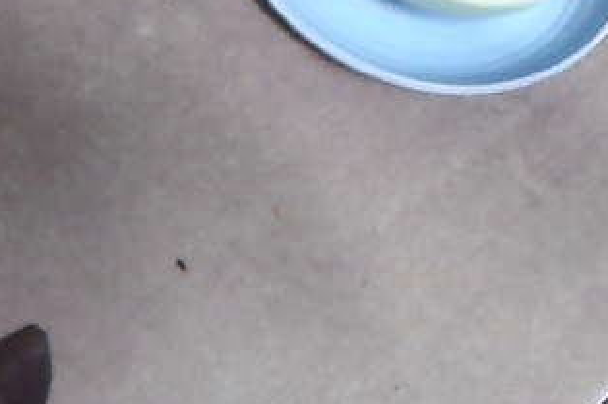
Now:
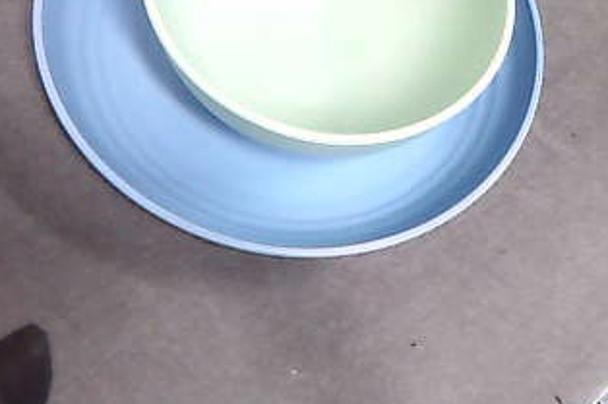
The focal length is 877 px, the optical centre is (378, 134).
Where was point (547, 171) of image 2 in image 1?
[528, 216]
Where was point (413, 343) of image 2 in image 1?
[396, 386]
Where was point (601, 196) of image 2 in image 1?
[578, 241]
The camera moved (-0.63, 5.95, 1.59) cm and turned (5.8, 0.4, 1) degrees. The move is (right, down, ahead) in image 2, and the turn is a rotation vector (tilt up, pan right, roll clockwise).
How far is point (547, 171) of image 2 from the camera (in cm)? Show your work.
In image 1: (528, 216)
Lens distortion: small
Corrected for the turn = (528, 216) rotated by (-5.8, -0.4, -1) degrees = (526, 304)
Disparity in y = 304 - 171 = 133 px
Pixels from centre = 304 - 134 = 170 px
Depth = (focal length * move down - pixels from centre * move ahead) / disparity = (877 * 5.95 - 170 * 1.59) / 133 = (5218.15 - 270.3) / 133 = 4947.85 / 133 = 37.2 cm
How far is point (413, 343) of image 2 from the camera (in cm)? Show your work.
In image 1: (396, 386)
Lens distortion: small
Corrected for the turn = (396, 386) rotated by (-5.8, -0.4, -1) degrees = (396, 485)
Disparity in y = 485 - 343 = 142 px
Pixels from centre = 485 - 134 = 351 px
Depth = (focal length * move down - pixels from centre * move ahead) / disparity = (877 * 5.95 - 351 * 1.59) / 142 = (5218.15 - 558.09) / 142 = 4660.06 / 142 = 32.8 cm
